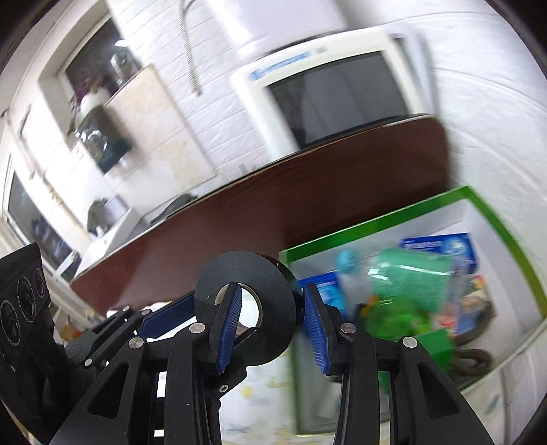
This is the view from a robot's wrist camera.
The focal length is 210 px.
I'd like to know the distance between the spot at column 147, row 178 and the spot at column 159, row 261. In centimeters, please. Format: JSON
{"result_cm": 60.8}
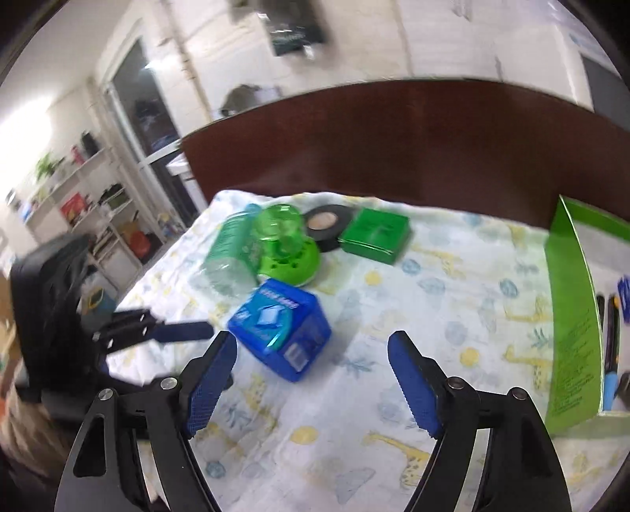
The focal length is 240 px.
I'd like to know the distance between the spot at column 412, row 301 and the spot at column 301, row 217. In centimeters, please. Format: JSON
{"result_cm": 12.1}
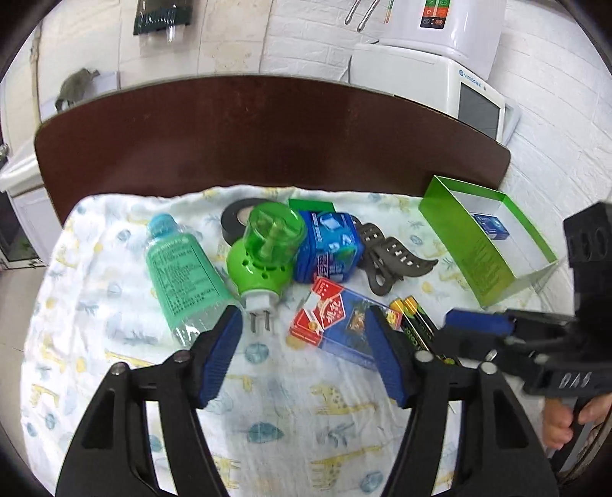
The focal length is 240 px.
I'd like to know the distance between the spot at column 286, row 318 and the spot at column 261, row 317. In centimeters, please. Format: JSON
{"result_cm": 2.3}
